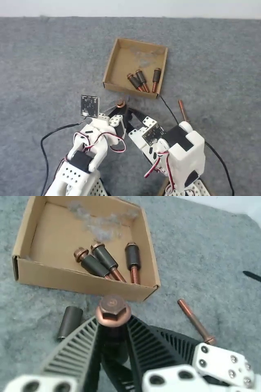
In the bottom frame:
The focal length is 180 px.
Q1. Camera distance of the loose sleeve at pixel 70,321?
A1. approx. 15.5cm

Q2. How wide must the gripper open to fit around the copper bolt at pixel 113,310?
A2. approx. 2.0cm

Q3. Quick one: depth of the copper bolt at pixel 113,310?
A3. approx. 10.8cm

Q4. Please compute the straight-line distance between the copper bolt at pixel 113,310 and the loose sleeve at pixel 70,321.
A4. approx. 6.3cm

